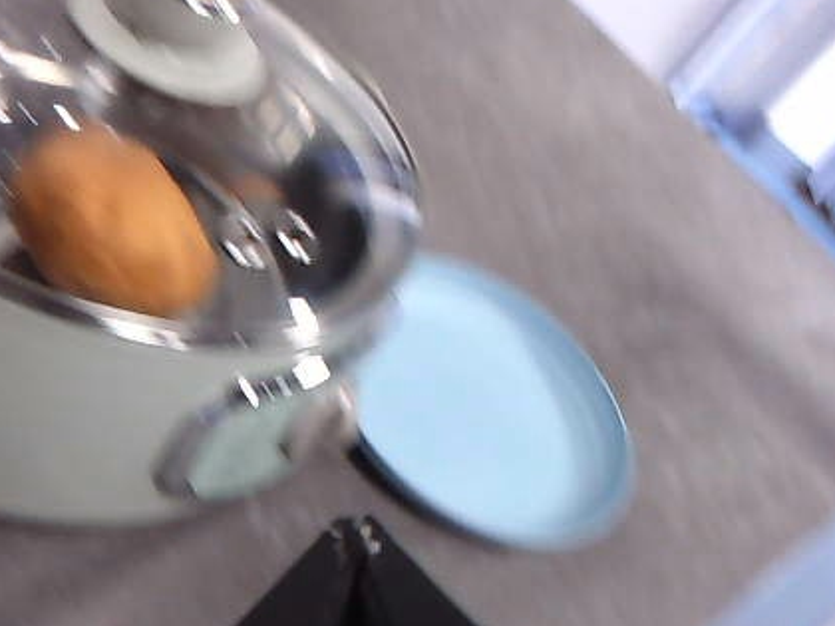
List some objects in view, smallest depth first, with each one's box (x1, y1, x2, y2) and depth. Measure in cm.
- orange food item: [12, 125, 219, 316], 34.3 cm
- light blue plate: [360, 256, 632, 550], 52.6 cm

